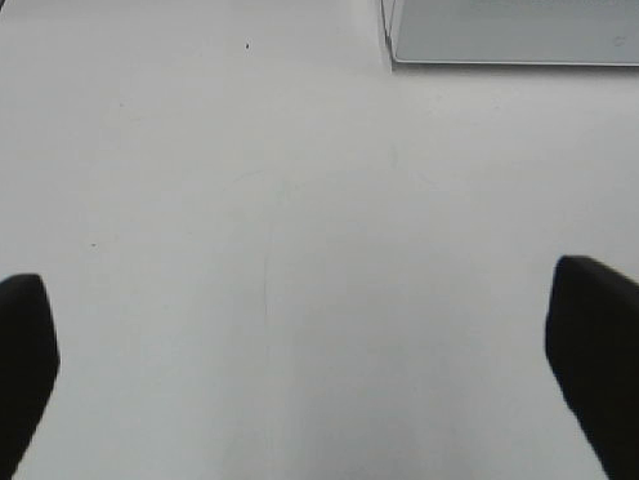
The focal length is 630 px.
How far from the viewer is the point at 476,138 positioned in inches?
20.30

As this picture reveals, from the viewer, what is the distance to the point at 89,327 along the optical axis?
0.412 m

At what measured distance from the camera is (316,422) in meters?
0.386

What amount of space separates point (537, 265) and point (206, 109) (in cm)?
28.5

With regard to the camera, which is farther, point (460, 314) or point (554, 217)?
point (554, 217)

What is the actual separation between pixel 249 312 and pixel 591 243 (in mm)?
249

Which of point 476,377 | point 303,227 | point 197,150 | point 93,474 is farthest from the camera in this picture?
point 197,150

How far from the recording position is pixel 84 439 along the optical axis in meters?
0.375

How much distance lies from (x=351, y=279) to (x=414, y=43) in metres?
0.211

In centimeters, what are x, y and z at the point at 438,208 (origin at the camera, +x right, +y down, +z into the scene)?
(8.9, -2.4, 47.5)

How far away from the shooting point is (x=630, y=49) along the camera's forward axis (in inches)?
20.88

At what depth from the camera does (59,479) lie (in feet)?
1.190

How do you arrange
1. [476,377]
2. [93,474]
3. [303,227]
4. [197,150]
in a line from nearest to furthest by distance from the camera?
[93,474] → [476,377] → [303,227] → [197,150]

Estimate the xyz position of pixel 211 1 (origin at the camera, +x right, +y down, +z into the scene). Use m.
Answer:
(-0.104, -0.230, 0.601)

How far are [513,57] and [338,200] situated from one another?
8.09 inches

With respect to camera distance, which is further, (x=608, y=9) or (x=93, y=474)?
(x=608, y=9)

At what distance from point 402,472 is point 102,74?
0.398 m

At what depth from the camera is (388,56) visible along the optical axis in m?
0.564

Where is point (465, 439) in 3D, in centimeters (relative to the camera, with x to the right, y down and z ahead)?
(8.5, 11.5, 38.5)

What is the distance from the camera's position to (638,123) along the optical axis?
1.744 feet

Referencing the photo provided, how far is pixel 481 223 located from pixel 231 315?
19.3 centimetres

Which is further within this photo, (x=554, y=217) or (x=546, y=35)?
(x=546, y=35)

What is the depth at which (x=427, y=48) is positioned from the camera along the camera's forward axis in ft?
1.716
